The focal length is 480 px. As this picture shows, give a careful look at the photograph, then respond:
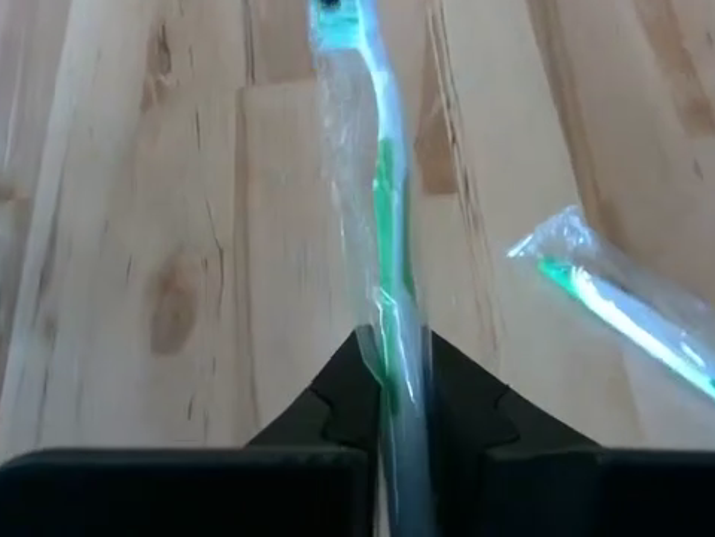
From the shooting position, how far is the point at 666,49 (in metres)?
0.200

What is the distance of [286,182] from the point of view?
7.62 inches

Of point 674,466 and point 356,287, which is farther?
point 356,287

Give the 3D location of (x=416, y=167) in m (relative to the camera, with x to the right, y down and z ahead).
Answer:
(0.023, -0.039, 0.191)

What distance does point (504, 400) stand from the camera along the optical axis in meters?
0.072

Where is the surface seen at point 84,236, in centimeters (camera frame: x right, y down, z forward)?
(-11.2, -1.3, 19.4)

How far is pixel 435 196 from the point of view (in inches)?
7.32

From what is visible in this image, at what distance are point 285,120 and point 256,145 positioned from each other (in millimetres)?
17

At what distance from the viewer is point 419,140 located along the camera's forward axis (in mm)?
195

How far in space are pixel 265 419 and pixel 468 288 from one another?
8.3 centimetres

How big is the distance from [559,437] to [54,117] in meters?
0.244

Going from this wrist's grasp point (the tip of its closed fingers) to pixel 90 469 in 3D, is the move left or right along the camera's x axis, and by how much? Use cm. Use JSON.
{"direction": "left", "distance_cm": 2.7}

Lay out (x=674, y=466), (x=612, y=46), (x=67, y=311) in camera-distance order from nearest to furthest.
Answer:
(x=674, y=466)
(x=67, y=311)
(x=612, y=46)

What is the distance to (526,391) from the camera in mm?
158

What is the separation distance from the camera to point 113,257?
0.189m

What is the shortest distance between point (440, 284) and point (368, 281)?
0.084ft

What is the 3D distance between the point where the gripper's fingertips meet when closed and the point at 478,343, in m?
0.065

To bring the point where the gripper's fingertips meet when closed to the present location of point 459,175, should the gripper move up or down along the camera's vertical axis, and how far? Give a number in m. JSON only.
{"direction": "up", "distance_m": 0.056}

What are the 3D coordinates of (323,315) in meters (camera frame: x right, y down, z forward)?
(-0.012, 0.017, 0.173)

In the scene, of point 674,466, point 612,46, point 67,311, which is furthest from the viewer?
point 612,46

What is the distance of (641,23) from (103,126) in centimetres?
23.7

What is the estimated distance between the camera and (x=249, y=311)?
6.93 inches

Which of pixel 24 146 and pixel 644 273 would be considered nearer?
pixel 644 273

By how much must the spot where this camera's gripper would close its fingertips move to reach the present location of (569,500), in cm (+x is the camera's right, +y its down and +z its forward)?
(1.0, -0.1, -7.0)

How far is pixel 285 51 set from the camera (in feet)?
0.715

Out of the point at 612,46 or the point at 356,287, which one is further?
the point at 612,46

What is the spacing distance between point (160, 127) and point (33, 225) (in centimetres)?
6.7
